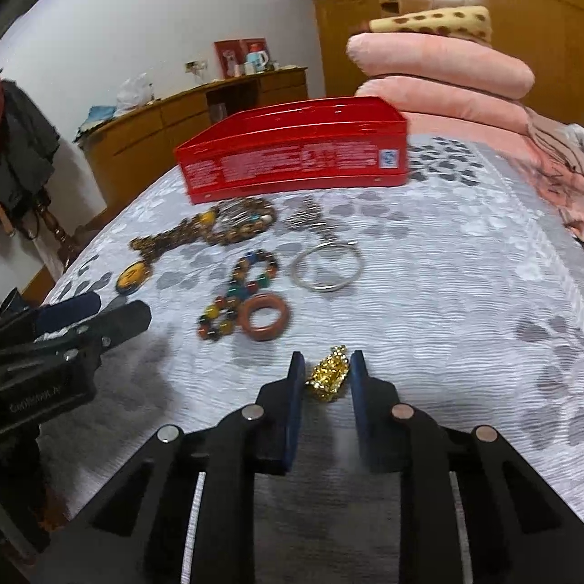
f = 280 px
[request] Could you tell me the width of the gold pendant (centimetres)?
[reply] 1.4 cm
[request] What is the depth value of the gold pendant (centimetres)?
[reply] 11.8 cm
